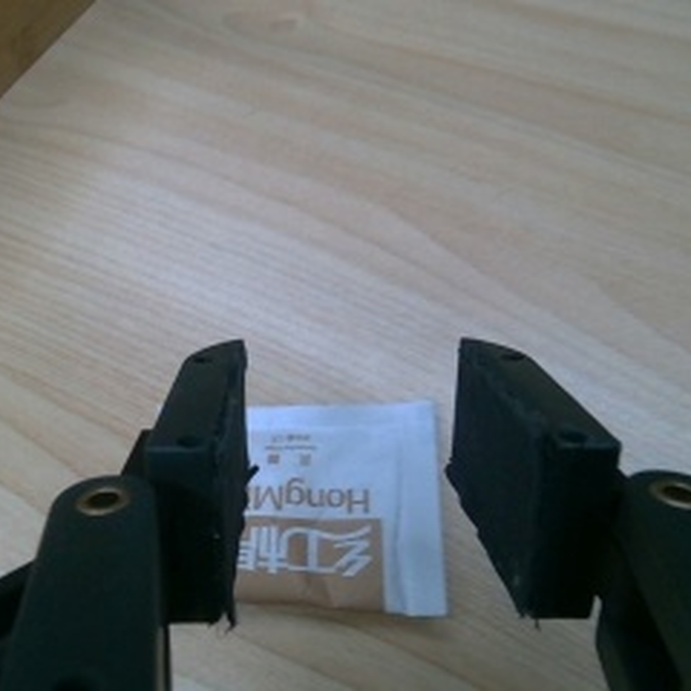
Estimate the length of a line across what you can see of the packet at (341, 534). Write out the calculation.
Real size: about 4.7 cm
Edge pixels: (341, 407), (341, 606)
Size in the image = 606 - 407 = 199 px
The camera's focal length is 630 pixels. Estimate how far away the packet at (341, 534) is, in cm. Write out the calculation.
Distance from the camera = focal length * real size / size in the image = 630 * 4.7 / 199 = 14.9 cm
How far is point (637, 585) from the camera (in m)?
0.065
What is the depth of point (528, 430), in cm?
7.4
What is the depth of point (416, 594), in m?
0.137
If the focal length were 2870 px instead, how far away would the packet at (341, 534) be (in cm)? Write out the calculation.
Distance from the camera = focal length * real size / size in the image = 2870 * 4.7 / 199 = 67.8 cm
